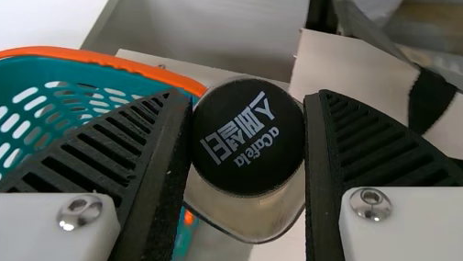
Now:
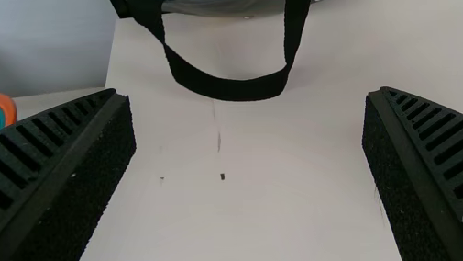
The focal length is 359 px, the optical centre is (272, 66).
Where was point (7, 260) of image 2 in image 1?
on the gripper
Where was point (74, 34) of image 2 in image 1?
[223, 6]
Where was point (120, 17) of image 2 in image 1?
[308, 26]
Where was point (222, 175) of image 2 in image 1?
hidden
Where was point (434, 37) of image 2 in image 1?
out of view
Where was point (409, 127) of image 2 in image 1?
on the gripper
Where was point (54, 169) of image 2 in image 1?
on the gripper
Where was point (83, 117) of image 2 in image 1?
on the gripper
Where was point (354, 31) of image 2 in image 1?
out of view
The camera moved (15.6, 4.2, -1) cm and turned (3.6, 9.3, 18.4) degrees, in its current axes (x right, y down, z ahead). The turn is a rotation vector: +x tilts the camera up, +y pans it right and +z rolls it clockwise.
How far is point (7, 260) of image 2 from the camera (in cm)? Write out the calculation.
In image 1: it moves with the camera, so can't triangulate
Estimated depth ≈ 6.0 cm
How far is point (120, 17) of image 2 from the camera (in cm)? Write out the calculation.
In image 1: (308, 26)
Lens distortion: small
Corrected for the turn = (308, 26) rotated by (-3.6, -9.3, -18.4) degrees = (240, 48)
Parallax in x = 240 − 120 = 120 px
Pixels from centre = 240 − 272 = -32 px
Depth = (focal length × move right − pixels from centre × move ahead) / parallax = (359 × 15.6 − (-32) × (-1)) / 120 = (5600.4 − 32) / 120 = 5568.4 / 120 = 46.4 cm
